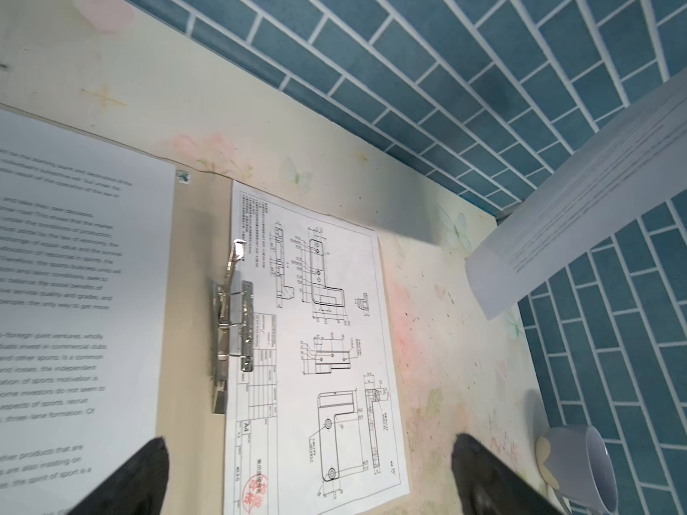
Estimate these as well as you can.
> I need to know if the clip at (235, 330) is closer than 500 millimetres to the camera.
Yes.
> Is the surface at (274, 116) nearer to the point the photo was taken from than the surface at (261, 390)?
No.
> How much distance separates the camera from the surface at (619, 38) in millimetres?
430 millimetres.
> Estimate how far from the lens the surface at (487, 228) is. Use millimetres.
742 millimetres.
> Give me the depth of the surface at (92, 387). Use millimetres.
166 millimetres.
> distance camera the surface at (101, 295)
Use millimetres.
185 millimetres.
